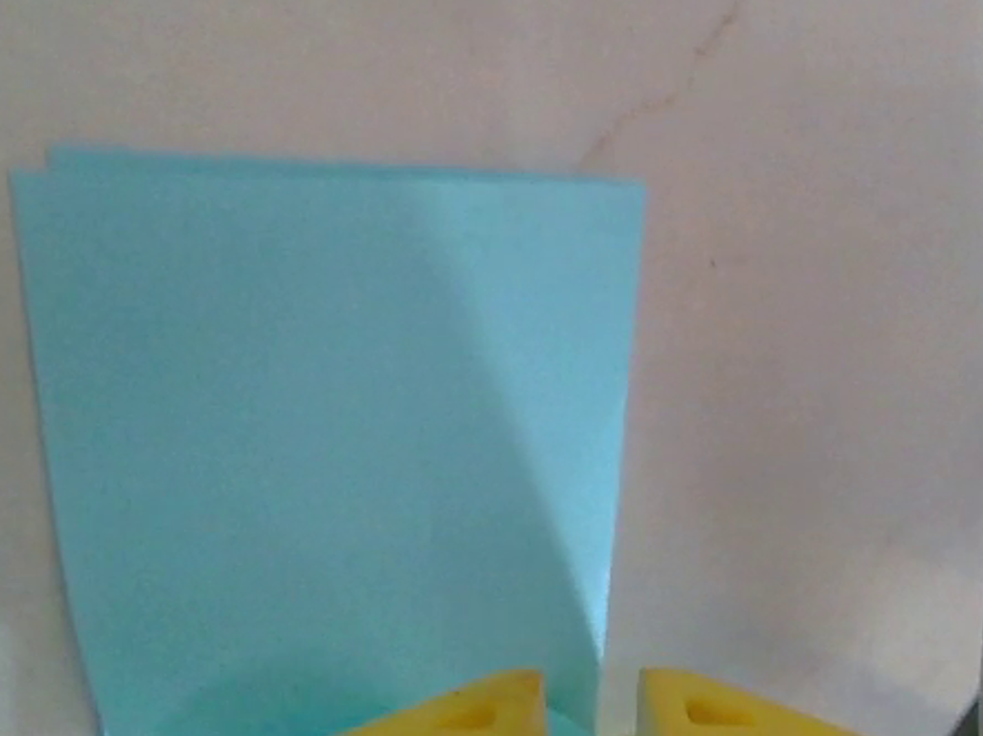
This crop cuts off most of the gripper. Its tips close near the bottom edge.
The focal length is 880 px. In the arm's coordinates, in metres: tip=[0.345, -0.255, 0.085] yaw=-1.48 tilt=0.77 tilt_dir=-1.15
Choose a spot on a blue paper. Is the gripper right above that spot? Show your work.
Blue paper: at (331, 389)
Spot straight below the gripper: (315, 542)
Offset right in the image ~ 0.004 m
Offset up in the image ~ 0.025 m
Image right, in the arm's axes = (cos(yaw), sin(yaw)) = (cos(-1.48), sin(-1.48)) = (0.091, -0.996)
Image up, in the arm's axes = (-sin(yaw), cos(yaw)) = (0.996, 0.091)
Move = offset right * image right + offset up * image up = 0.004 * (0.091, -0.996) + 0.025 * (0.996, 0.091) = (0.025, -0.002) m
New position = tip + move = (0.345, -0.255) + (0.025, -0.002) = (0.370, -0.257) m
Length of the move = sqrt(0.025**2 + (-0.002)**2) = 0.025 m
Lined up (within 0.02 m)? 0.025 >= 0.02, so no
